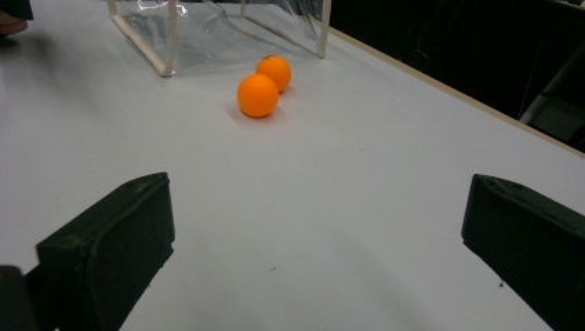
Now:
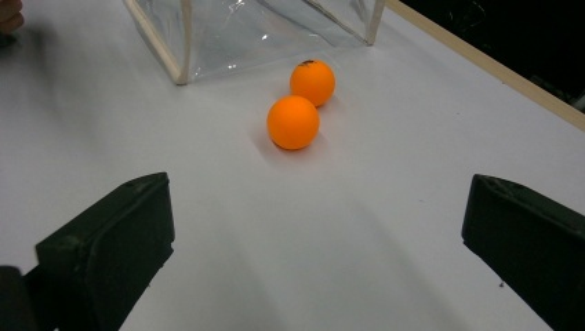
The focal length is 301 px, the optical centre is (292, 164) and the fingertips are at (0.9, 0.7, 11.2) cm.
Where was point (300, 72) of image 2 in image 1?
[263, 62]
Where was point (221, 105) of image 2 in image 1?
[199, 90]
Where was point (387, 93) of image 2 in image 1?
[335, 87]
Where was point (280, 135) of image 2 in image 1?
[248, 103]
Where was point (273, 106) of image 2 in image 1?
[242, 82]
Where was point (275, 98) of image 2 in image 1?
[243, 78]
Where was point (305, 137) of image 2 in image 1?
[268, 105]
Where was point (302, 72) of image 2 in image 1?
[265, 62]
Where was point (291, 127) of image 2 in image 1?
[256, 95]
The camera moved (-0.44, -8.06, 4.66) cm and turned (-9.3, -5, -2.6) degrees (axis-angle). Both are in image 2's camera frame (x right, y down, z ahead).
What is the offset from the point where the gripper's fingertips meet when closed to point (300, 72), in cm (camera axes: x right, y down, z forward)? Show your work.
Same point in image 1: (263, 62)
Lens distortion: small
Without the rotation = (263, 62) rotated by (9.3, 5, 2.6) degrees = (294, 4)
Shift in y = 4 − 72 = -68 px
Pixels from centre = 4 − 164 = -160 px
Depth = (focal length × move down − pixels from centre × move ahead) ÷ shift = (301 × (-8.06) − (-160) × 4.66) ÷ (-68) = (-2426.06 − (-745.6)) ÷ (-68) = -1680.46 ÷ (-68) = 24.7 cm
Right of the camera = (x − centre x) × depth ÷ focal length = (300 − 292) × 24.7 ÷ 301 = 0.7 cm
Down from the camera = (y − centre y) × depth ÷ focal length = (72 − 164) × 24.7 ÷ 301 = -7.5 cm
From the fingertips = (right, down, depth) − fingertips = (0.7, -7.5, 24.7) − (0.9, 0.7, 11.2) = (-0.2, -8.2, 13.5) cm
Between the fingers? no
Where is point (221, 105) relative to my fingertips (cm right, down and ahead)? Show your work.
Same point in image 1: (199, 90)
Lens distortion: small
Without the rotation = (199, 90) rotated by (9.3, 5, 2.6) degrees = (227, 34)
Shift in y = 34 − 105 = -71 px
Pixels from centre = 34 − 164 = -130 px
Depth = (focal length × move down − pixels from centre × move ahead) ÷ shift = (301 × (-8.06) − (-130) × 4.66) ÷ (-71) = (-2426.06 − (-605.8)) ÷ (-71) = -1820.26 ÷ (-71) = 25.6 cm
Right of the camera = (x − centre x) × depth ÷ focal length = (221 − 292) × 25.6 ÷ 301 = -6.0 cm
Down from the camera = (y − centre y) × depth ÷ focal length = (105 − 164) × 25.6 ÷ 301 = -5.0 cm
From the fingertips = (right, down, depth) − fingertips = (-6.0, -5.0, 25.6) − (0.9, 0.7, 11.2) = (-6.9, -5.7, 14.4) cm
Between the fingers? no
